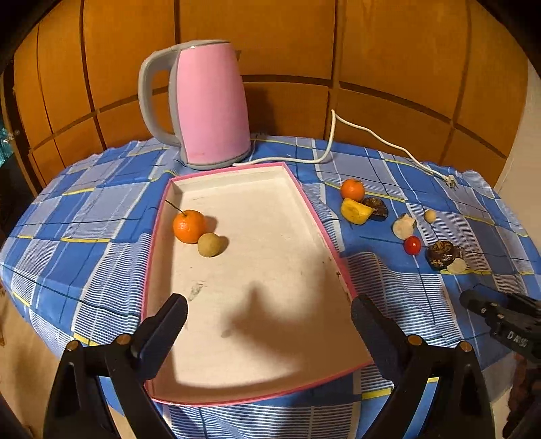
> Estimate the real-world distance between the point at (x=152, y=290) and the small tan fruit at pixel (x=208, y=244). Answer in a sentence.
That's roughly 7.8 centimetres.
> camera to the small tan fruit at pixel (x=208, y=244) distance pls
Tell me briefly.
Estimated at 21.6 centimetres.
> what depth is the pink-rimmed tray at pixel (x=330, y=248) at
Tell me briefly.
Roughly 20.6 centimetres.
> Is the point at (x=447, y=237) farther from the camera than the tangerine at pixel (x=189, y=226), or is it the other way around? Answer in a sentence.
That's the point at (x=447, y=237).
